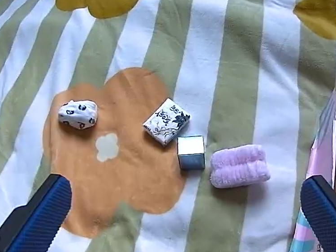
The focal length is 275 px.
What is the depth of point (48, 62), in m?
0.52
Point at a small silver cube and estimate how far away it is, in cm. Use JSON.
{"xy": [191, 151], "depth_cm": 37.9}
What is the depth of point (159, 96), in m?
0.47
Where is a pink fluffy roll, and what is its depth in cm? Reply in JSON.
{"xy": [240, 172], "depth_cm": 34.9}
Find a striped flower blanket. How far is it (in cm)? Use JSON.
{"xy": [228, 46], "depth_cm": 49.2}
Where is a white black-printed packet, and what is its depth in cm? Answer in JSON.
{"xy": [166, 127], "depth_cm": 42.3}
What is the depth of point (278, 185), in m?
0.37
